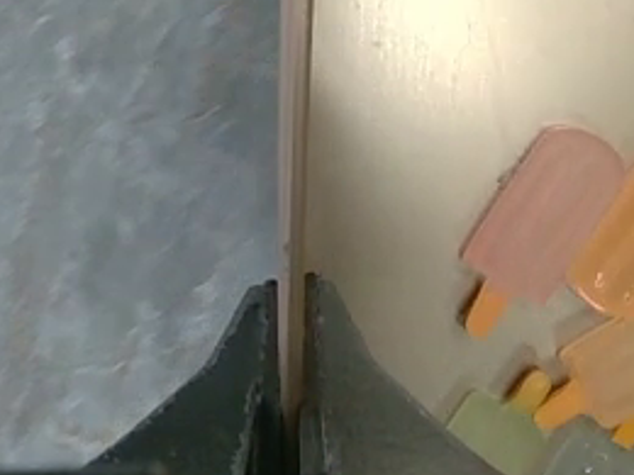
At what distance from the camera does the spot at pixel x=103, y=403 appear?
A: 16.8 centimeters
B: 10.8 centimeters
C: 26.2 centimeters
C
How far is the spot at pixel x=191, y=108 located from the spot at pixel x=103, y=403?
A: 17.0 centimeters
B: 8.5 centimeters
B
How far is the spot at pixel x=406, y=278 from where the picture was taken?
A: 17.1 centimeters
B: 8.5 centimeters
A
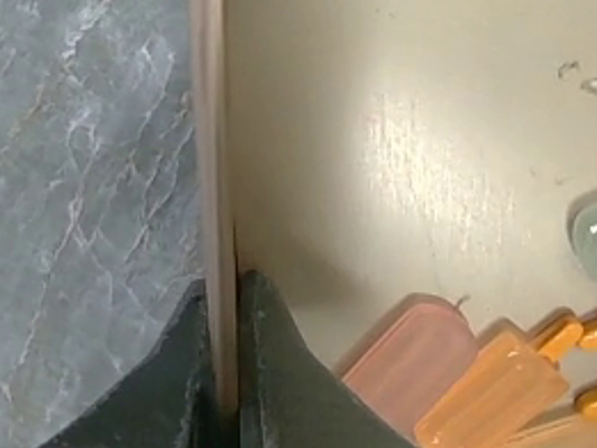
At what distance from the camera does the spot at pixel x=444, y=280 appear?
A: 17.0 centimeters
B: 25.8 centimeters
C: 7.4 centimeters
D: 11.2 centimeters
A
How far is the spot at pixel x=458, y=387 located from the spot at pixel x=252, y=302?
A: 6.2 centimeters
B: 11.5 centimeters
A
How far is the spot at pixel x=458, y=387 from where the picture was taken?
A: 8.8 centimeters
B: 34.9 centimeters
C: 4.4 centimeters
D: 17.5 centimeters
D
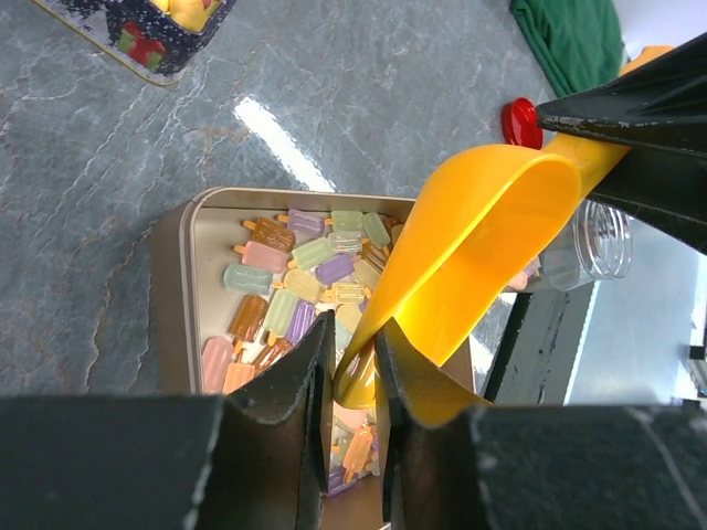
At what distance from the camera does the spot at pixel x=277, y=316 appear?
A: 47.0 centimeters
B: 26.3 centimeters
B
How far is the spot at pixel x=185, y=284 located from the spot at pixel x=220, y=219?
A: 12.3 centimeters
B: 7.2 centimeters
B
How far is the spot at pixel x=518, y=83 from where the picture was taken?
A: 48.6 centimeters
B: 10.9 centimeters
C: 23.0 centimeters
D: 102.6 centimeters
A
